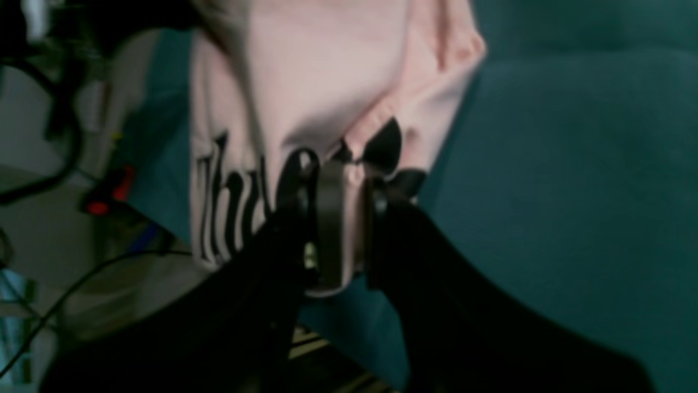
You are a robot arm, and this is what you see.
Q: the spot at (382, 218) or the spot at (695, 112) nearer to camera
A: the spot at (382, 218)
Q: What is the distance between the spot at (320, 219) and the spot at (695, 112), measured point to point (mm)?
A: 144 mm
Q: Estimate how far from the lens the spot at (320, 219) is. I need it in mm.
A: 90 mm
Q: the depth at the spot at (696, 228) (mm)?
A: 105 mm
